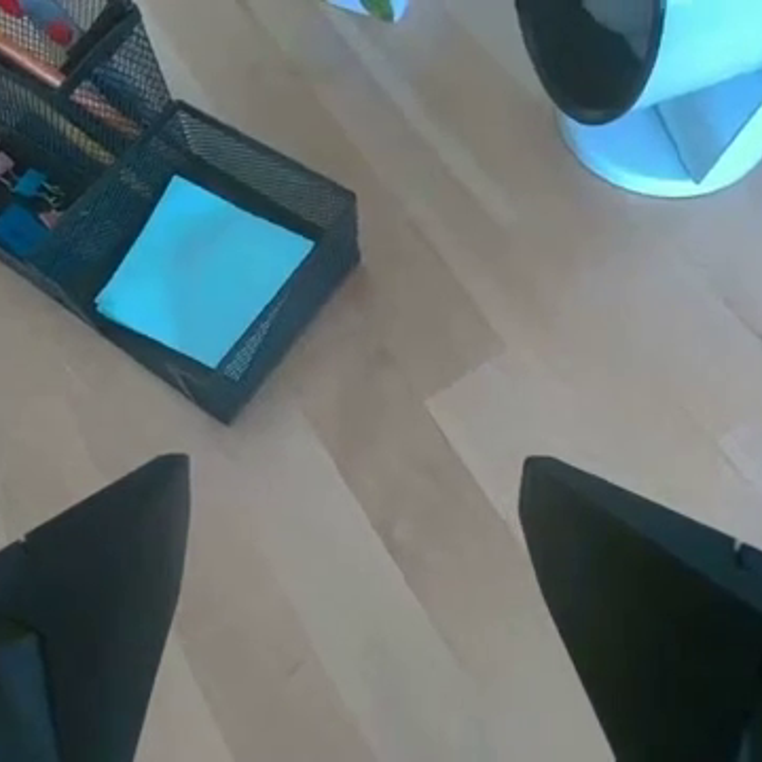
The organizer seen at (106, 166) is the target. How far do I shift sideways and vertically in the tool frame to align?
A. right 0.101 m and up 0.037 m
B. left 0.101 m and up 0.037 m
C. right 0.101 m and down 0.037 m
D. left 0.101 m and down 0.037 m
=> B
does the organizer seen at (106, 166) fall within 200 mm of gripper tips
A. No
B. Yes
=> A
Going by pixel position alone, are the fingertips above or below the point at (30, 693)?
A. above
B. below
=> A
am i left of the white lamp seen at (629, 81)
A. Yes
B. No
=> A
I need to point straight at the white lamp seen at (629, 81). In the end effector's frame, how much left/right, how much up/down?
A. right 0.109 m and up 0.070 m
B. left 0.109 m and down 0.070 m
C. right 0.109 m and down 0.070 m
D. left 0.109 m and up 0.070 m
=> A
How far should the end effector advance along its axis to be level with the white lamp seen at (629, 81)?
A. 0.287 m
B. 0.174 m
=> B
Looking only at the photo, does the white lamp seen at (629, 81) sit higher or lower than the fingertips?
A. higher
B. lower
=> A
